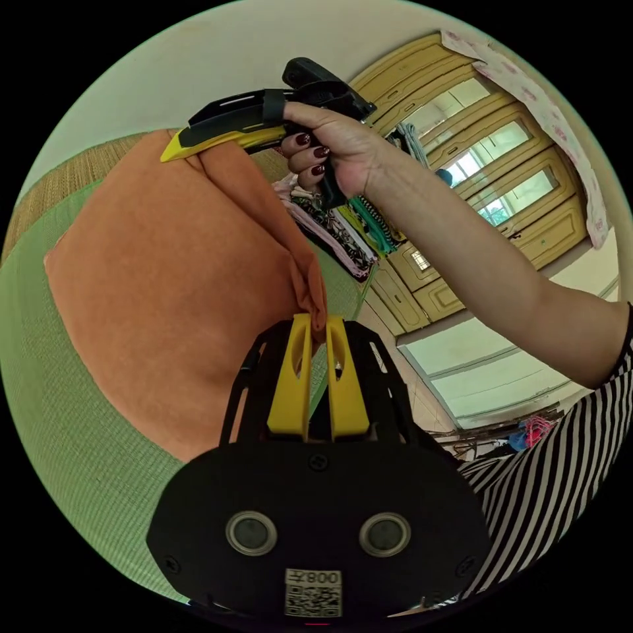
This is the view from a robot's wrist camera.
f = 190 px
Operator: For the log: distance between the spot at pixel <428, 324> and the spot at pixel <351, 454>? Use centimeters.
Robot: That's roughly 206.8 centimeters.
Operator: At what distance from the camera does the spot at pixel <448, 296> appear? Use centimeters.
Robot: The depth is 144.0 centimeters.
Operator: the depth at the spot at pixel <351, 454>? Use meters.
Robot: Looks like 0.049 meters.
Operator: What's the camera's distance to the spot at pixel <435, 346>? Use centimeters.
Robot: Depth: 176.8 centimeters.
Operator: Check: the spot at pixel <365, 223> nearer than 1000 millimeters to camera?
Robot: yes
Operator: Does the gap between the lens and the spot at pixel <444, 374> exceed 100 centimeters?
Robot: yes
